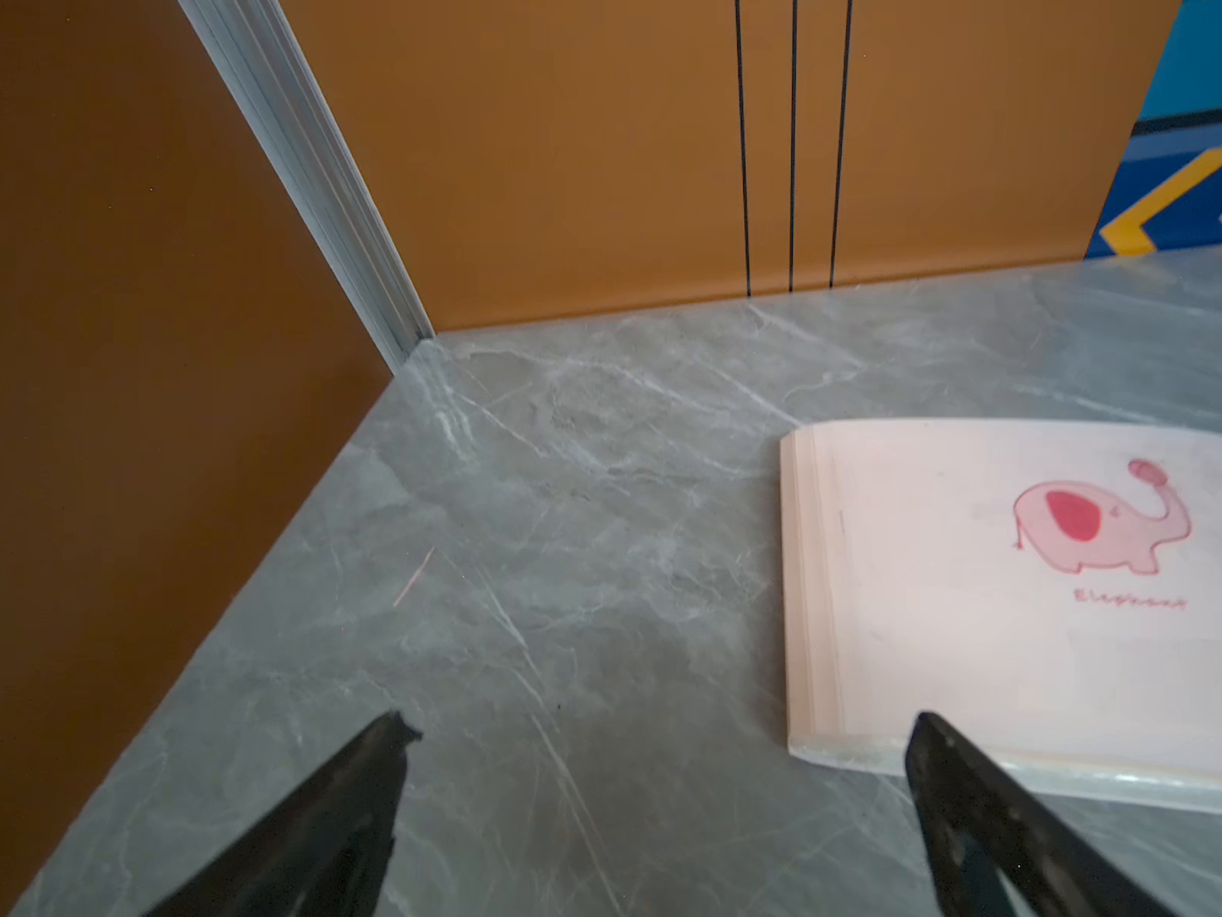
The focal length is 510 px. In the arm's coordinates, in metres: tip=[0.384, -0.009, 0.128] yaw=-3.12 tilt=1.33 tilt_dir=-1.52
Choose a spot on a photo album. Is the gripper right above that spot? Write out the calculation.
Photo album: pixel (1055, 620)
Spot straight below the gripper: (707, 891)
Error right in the image ≈ 0.135 m
Error up in the image ≈ 0.065 m
Image right, in the arm's axes = (cos(yaw), sin(yaw)) = (cos(-3.12), sin(-3.12)) = (-1.000, -0.022)
Image up, in the arm's axes = (-sin(yaw), cos(yaw)) = (0.022, -1.000)
Move = error right × image right + error up × image up = 0.135 × (-1.000, -0.022) + 0.065 × (0.022, -1.000) = (-0.134, -0.068) m
Target = tip + move = (0.384, -0.009) + (-0.134, -0.068) = (0.250, -0.077) m
Length of the move = √((-0.134)² + (-0.068)²) = 0.150 m
Lined up (within 0.02 m)? 0.150 ≥ 0.02, so no
